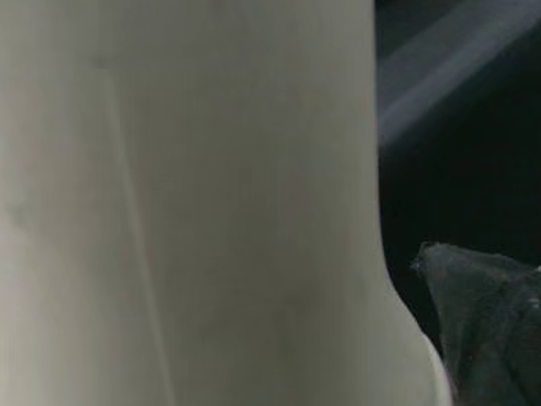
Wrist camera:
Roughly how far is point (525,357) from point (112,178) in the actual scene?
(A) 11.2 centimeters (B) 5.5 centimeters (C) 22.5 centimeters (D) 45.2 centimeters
B
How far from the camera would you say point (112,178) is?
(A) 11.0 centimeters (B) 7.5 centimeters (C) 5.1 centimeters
C
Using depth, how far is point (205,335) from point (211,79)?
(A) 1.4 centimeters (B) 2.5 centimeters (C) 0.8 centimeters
B
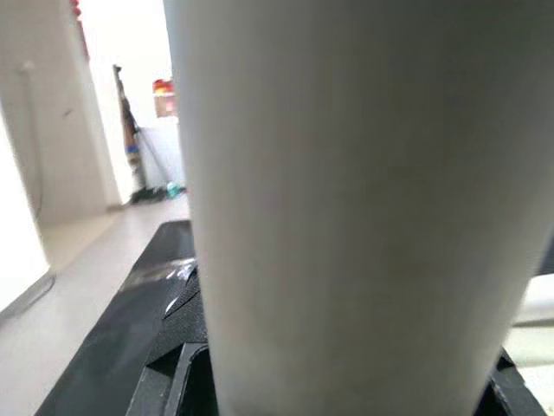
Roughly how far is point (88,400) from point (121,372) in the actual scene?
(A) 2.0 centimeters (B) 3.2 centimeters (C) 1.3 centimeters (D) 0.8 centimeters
B
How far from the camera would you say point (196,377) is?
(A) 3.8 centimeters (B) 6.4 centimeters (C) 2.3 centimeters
B
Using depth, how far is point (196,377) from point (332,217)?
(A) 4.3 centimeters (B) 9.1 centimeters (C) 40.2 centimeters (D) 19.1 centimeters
A
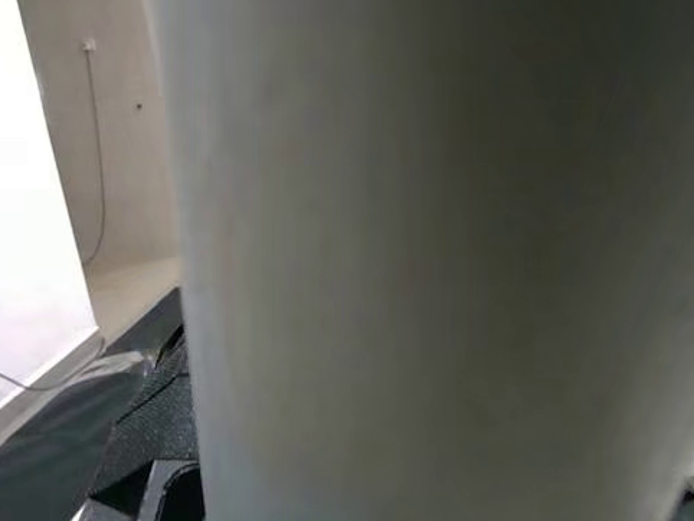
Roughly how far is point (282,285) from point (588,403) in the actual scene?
2.7 centimeters
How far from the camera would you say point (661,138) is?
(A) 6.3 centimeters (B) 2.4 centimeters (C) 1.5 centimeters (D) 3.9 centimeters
D
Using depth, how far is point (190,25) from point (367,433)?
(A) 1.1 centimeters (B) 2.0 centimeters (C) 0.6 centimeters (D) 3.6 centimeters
D
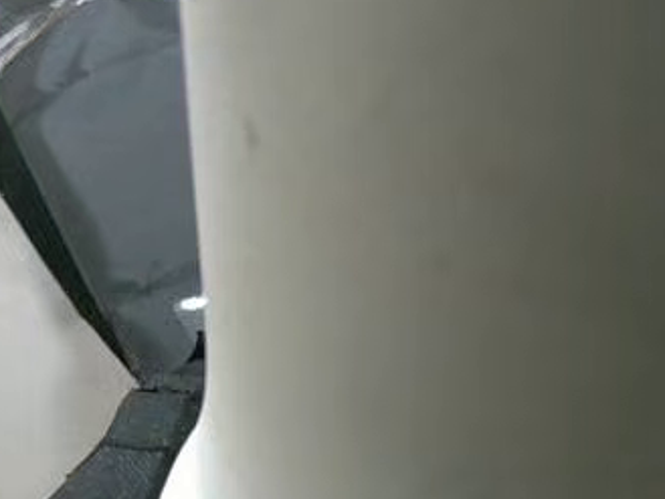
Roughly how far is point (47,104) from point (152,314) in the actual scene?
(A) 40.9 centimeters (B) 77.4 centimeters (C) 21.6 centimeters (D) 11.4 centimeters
C
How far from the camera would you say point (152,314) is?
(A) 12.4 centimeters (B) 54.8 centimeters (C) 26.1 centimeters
C
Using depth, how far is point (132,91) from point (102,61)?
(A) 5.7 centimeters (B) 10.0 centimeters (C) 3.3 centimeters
A
